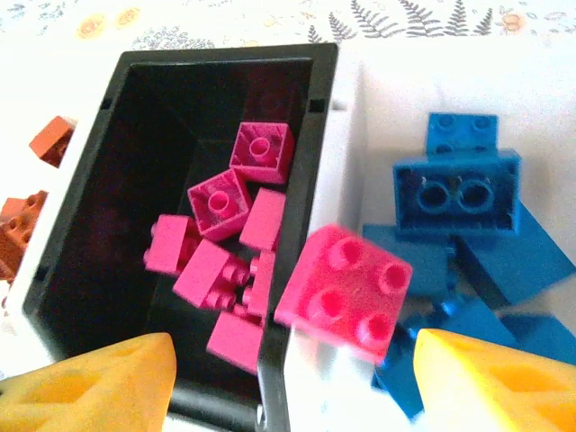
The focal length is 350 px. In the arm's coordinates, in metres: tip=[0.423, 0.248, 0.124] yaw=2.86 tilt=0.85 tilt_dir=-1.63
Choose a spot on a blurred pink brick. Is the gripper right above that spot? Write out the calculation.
Blurred pink brick: at (345, 292)
Spot straight below the gripper: (314, 351)
Gap right in the image ~ 0.013 m
Gap up in the image ~ 0.016 m
Image right, in the arm's axes = (cos(yaw), sin(yaw)) = (cos(2.86), sin(2.86)) = (-0.961, 0.278)
Image up, in the arm's axes = (-sin(yaw), cos(yaw)) = (-0.278, -0.961)
Move = gap right * image right + gap up * image up = 0.013 * (-0.961, 0.278) + 0.016 * (-0.278, -0.961) = (-0.017, -0.012) m
Goal = tip + move = (0.423, 0.248) + (-0.017, -0.012) = (0.406, 0.236) m
Length of the move = sqrt((-0.017)**2 + (-0.012)**2) = 0.021 m
Lined up (within 0.02 m)? 0.021 >= 0.02, so no
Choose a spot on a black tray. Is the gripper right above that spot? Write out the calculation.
Black tray: at (310, 144)
Spot straight below the gripper: (314, 351)
Gap right in the image ~ 0.003 m
Gap up in the image ~ 0.080 m
Image right, in the arm's axes = (cos(yaw), sin(yaw)) = (cos(2.86), sin(2.86)) = (-0.961, 0.278)
Image up, in the arm's axes = (-sin(yaw), cos(yaw)) = (-0.278, -0.961)
Move = gap right * image right + gap up * image up = 0.003 * (-0.961, 0.278) + 0.080 * (-0.278, -0.961) = (-0.025, -0.076) m
Goal = tip + move = (0.423, 0.248) + (-0.025, -0.076) = (0.398, 0.172) m
Length of the move = sqrt((-0.025)**2 + (-0.076)**2) = 0.080 m
Lined up (within 0.02 m)? 0.080 >= 0.02, so no
